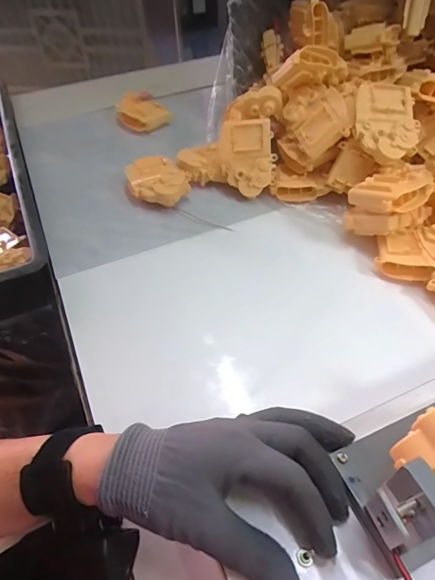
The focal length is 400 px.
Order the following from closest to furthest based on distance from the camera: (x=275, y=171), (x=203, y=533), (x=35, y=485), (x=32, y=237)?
(x=203, y=533) < (x=35, y=485) < (x=32, y=237) < (x=275, y=171)

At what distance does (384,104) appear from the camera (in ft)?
1.54

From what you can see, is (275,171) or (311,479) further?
(275,171)

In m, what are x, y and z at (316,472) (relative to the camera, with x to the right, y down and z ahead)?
(0.057, 0.106, 0.235)

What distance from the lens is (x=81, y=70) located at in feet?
5.35

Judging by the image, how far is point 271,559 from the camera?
21.2cm

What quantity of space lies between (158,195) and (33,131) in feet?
1.02

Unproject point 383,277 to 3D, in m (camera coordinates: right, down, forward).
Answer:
(0.185, -0.013, 0.450)

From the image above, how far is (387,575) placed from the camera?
0.724ft

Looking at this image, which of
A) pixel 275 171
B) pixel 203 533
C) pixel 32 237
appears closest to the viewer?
pixel 203 533

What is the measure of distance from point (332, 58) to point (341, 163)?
5.05 inches

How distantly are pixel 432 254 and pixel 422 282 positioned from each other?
31mm

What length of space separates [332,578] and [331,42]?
0.59 meters

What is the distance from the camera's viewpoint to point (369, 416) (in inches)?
10.93

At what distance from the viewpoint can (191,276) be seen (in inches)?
19.61

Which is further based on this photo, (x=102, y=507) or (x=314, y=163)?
(x=314, y=163)

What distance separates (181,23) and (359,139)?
145.7cm

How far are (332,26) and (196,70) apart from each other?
0.996 feet

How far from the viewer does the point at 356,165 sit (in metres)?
0.49

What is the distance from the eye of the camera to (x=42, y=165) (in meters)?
0.60

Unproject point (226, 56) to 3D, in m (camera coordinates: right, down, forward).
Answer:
(0.012, -0.322, 0.559)

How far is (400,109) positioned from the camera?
18.48 inches
